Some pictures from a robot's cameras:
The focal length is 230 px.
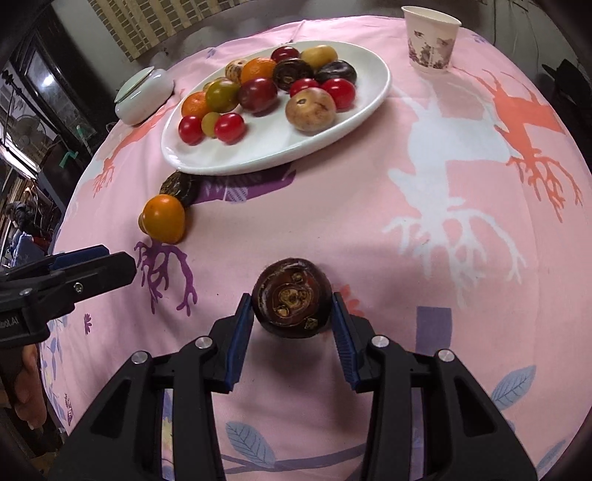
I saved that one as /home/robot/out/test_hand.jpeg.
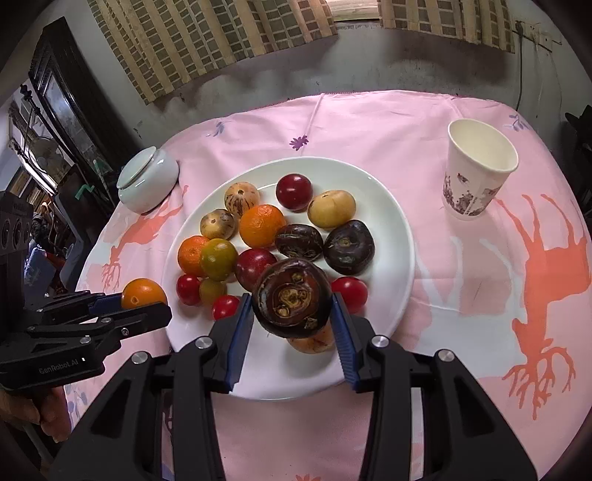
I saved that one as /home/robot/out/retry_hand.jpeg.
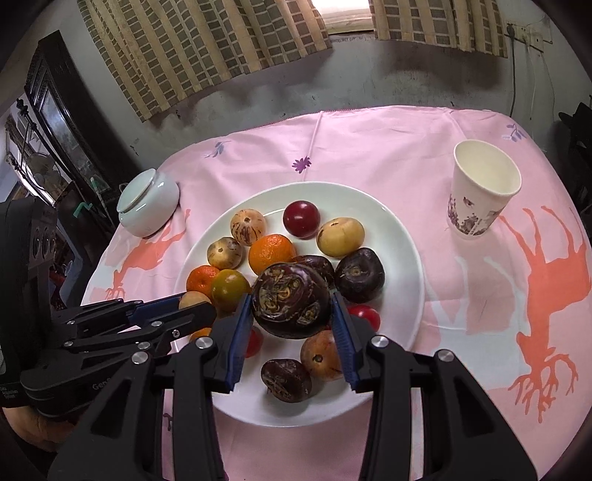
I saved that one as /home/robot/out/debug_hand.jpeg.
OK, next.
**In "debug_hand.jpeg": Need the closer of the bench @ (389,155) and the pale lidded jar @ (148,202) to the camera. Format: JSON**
{"answer": "bench"}

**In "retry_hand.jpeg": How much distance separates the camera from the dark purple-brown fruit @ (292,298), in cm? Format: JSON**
{"answer_cm": 11.0}

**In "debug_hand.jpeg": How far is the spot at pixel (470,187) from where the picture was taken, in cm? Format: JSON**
{"answer_cm": 14.1}

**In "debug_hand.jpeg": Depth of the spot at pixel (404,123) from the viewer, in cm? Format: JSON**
{"answer_cm": 31.3}

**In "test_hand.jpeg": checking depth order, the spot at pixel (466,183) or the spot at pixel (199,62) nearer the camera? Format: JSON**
{"answer": "spot at pixel (466,183)"}

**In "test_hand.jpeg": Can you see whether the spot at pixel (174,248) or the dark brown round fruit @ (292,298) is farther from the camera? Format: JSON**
{"answer": "spot at pixel (174,248)"}

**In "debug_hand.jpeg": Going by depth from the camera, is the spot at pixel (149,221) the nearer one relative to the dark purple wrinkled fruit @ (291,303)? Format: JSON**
{"answer": false}

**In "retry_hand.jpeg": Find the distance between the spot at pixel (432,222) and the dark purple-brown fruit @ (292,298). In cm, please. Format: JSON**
{"answer_cm": 17.3}

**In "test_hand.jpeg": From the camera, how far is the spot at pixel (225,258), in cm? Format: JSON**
{"answer_cm": 16.4}

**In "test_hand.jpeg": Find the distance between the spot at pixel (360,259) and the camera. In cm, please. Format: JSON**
{"answer_cm": 13.8}

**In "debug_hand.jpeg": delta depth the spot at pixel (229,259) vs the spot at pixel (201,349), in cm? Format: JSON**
{"answer_cm": 17.4}

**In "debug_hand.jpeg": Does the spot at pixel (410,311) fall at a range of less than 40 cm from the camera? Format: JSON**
{"answer": true}

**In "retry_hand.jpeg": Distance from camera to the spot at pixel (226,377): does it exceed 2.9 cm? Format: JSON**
{"answer": true}

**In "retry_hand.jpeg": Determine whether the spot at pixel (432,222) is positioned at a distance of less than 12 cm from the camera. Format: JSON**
{"answer": false}

